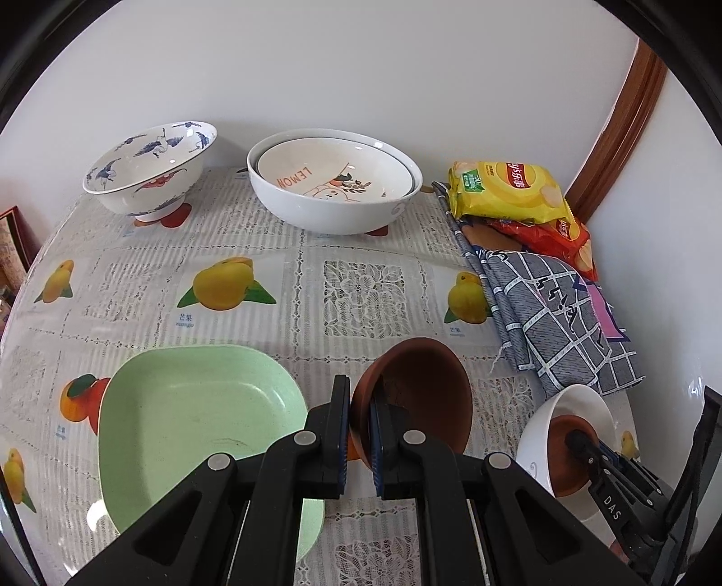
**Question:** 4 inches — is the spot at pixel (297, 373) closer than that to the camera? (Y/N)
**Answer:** N

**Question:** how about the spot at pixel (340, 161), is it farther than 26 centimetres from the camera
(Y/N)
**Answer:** Y

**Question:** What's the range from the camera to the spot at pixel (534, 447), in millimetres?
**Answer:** 154 millimetres.

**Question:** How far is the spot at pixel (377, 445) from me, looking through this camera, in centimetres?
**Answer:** 7.9 centimetres from the camera.

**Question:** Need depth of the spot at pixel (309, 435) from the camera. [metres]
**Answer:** I'd say 0.079 metres.

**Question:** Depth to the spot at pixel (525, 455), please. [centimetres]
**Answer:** Roughly 16.2 centimetres from the viewpoint.

